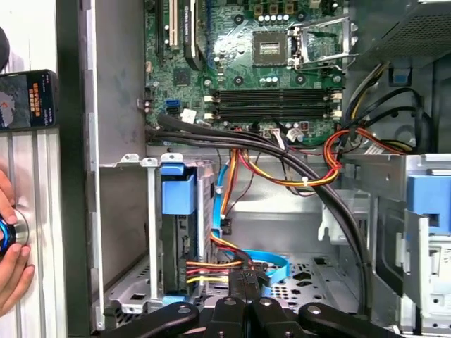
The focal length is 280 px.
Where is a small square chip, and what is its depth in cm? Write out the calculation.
Position in the image: (270, 49)
Edge pixels: (253, 48), (287, 48)
Span in pixels = 287 − 253 = 34 px
Real span ≈ 4.1 cm
Distance = focal length × real span ÷ span in pixels = 280 × 4.1 ÷ 34 = 33.8 cm
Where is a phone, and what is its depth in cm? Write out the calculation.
Position in the image: (29, 93)
Edge pixels: (28, 71), (29, 130)
Span in pixels = √((29 − 28)² + (130 − 71)²) = 59 px
Real span ≈ 8.0 cm
Distance = focal length × real span ÷ span in pixels = 280 × 8.0 ÷ 59 = 38.0 cm
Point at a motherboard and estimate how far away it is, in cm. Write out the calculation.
Position in the image: (243, 65)
Edge pixels: (146, 72), (342, 72)
Span in pixels = 342 − 146 = 196 px
Real span ≈ 24.2 cm
Distance = focal length × real span ÷ span in pixels = 280 × 24.2 ÷ 196 = 34.6 cm
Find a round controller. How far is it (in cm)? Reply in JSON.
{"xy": [15, 232], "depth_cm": 39.0}
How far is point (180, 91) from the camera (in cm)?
35.3
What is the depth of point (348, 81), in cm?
34.1
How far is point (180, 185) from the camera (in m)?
0.21
